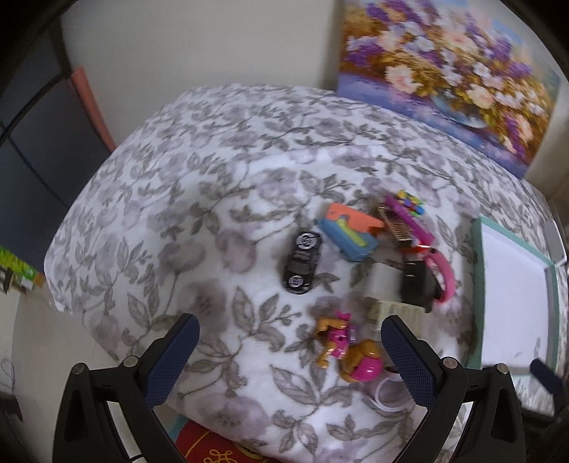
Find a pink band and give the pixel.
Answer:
(445, 271)

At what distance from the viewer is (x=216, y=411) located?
0.172 meters

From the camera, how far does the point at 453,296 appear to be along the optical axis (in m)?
0.214

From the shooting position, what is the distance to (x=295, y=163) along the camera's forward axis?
31.2 centimetres

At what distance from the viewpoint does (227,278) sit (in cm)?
23.7

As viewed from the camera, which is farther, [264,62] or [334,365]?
[264,62]

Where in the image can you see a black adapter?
[418,285]

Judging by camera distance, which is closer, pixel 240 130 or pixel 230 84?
pixel 240 130

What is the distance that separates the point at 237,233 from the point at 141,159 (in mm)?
312

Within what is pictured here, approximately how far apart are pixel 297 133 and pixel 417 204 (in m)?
0.240

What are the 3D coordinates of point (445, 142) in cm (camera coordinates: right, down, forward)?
(35.1, -24.2, 35.2)

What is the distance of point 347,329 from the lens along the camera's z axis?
18.5cm

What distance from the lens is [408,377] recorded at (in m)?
0.072

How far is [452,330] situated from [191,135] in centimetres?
54.6

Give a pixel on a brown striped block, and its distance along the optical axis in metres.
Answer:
[397,228], 0.222 metres

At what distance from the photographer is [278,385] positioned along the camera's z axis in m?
0.186

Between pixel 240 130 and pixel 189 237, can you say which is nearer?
pixel 189 237

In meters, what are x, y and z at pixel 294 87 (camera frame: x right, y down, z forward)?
(0.016, -0.424, 0.454)

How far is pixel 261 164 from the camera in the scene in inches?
12.09

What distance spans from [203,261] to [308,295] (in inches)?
5.05

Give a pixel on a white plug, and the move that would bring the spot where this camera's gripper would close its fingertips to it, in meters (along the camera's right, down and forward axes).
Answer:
(382, 283), offset (0.095, -0.002, 0.072)

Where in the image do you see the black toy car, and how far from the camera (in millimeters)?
[302, 262], 218 millimeters
